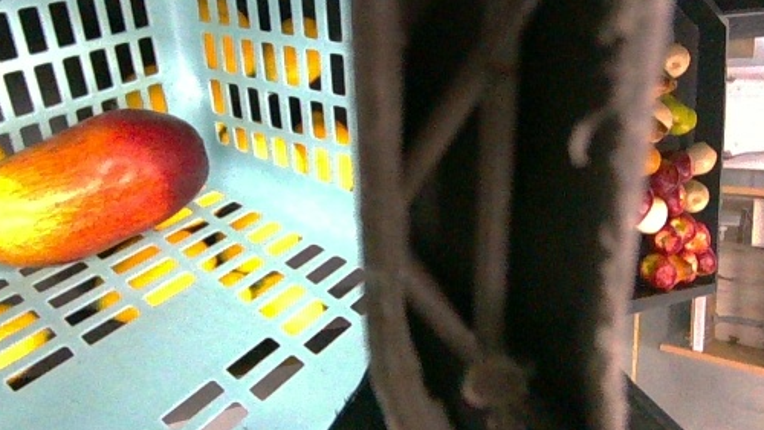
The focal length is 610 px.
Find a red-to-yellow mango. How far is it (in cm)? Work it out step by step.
Location: (81, 187)
Opposite edges: (57, 134), (106, 246)
Apparent size = √((106 − 57)² + (246 − 134)²) = 122 px
Actual size ≈ 5.4 cm
Distance = focal length × actual size ÷ apparent size = 610 × 5.4 ÷ 122 = 27.0 cm
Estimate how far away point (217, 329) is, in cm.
25.9
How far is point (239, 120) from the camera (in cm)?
33.7
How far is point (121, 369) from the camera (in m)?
0.238
